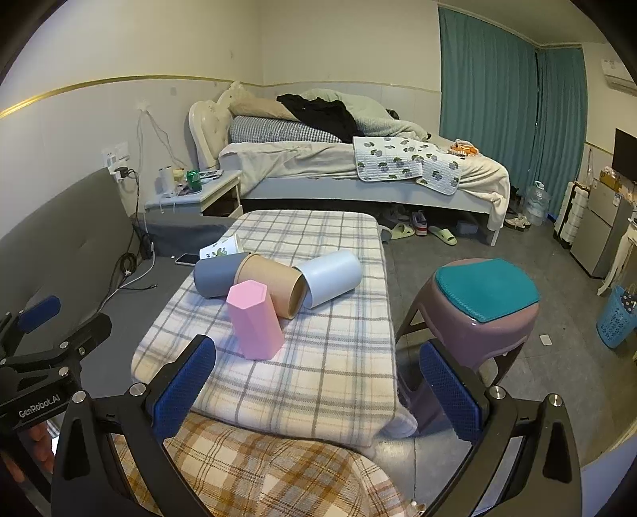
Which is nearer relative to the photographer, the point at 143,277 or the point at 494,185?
the point at 143,277

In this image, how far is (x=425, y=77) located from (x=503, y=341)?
2.92 metres

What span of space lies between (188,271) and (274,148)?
0.98 meters

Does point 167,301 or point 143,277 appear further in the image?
point 143,277

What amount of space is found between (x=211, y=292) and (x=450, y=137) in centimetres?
312.0

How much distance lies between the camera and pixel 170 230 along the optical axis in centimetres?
84.2

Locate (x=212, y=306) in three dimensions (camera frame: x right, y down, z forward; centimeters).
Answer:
(-18.1, 6.7, 39.2)

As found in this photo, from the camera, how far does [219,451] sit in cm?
18.9

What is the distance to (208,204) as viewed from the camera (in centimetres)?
110.4

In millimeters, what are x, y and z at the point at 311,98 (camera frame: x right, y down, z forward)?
(-52, -1301, 1569)

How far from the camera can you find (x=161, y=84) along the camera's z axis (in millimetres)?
882

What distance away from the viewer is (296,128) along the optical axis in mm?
1433

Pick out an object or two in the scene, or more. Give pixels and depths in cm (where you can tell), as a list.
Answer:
- printed paper cup (221,249): 43.7 cm
- white cup (333,278): 36.8 cm
- tan cup (273,284)
- grey cup (215,276): 37.5 cm
- plaid-covered table (319,382): 28.1 cm
- pink hexagonal cup (255,320): 27.3 cm

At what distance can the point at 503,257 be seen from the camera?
137.4cm

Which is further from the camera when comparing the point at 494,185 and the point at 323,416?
the point at 494,185

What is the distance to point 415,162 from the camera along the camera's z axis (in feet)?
4.12

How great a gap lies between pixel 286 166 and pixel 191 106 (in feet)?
2.67

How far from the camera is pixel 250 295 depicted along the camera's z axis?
0.913 ft
